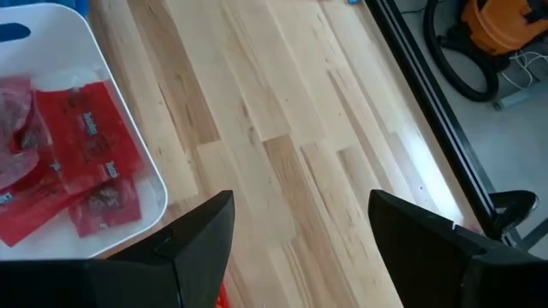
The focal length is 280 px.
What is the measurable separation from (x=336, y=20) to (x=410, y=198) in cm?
29.2

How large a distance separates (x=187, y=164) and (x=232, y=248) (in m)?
0.101

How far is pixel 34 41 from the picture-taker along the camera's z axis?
0.234m

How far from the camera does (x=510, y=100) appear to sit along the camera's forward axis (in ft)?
6.343

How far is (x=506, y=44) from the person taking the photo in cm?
188.3

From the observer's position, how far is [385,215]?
0.300 feet

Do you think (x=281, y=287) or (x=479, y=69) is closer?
(x=281, y=287)

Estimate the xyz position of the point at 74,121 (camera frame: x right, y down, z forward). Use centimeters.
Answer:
(-19.2, -3.1, 25.7)

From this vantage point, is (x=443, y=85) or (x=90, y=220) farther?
(x=443, y=85)

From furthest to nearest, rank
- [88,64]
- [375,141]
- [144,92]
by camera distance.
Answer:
[375,141] > [144,92] > [88,64]

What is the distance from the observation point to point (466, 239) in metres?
0.065

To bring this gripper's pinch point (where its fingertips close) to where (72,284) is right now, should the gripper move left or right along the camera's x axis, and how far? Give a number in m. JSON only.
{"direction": "left", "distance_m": 0.037}

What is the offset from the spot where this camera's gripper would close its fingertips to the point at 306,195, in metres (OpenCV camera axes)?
(0.021, 0.031, 0.226)

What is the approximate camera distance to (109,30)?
1.011 feet

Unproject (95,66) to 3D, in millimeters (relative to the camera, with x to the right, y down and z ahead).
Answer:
(-182, -87, 271)

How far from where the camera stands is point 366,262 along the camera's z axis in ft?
1.107

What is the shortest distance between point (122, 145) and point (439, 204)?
41.4 centimetres

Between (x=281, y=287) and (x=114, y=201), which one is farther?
(x=281, y=287)

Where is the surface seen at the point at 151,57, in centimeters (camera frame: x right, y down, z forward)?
(-14.7, -11.1, 31.6)

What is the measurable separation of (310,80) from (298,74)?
19 mm

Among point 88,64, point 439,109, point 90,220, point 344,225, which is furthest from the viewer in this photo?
point 439,109

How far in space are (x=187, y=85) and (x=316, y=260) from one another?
25.2 cm

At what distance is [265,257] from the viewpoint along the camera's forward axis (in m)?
0.299

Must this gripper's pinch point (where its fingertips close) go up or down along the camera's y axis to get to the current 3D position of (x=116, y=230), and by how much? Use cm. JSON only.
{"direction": "down", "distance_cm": 5.2}

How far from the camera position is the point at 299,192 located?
332mm

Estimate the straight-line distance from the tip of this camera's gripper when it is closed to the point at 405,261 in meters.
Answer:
0.041

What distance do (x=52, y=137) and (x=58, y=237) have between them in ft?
0.291
